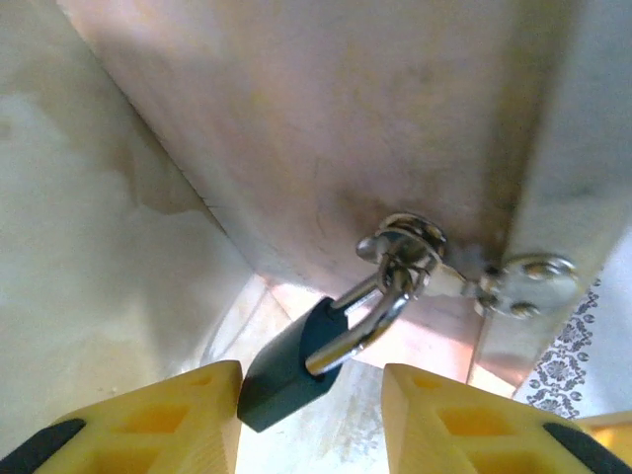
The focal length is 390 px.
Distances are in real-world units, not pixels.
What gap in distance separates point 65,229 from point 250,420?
54 millimetres

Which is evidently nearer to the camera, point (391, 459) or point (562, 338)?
point (391, 459)

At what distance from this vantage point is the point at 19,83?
5.8 centimetres

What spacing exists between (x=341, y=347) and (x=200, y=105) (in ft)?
0.17

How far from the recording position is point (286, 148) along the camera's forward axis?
6.8 cm

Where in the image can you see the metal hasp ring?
[402,247]

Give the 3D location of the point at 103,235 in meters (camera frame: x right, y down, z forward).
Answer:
(-0.041, -0.001, 0.076)

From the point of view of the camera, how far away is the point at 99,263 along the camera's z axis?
0.08 meters

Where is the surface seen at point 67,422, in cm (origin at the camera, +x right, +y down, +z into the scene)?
(-4.0, 3.0, 6.3)

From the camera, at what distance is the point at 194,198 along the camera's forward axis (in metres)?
0.10

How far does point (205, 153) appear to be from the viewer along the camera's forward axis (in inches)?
3.15

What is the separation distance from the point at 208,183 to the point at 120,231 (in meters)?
0.02

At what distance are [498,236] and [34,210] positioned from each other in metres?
0.08

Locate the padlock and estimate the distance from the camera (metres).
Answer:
[280, 373], 0.082 metres

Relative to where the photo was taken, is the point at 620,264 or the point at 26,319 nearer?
the point at 26,319

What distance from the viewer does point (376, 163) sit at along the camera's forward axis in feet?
0.20

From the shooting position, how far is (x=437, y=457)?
0.06 m

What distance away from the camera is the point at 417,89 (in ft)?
0.16

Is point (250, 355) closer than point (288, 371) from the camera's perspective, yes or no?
No
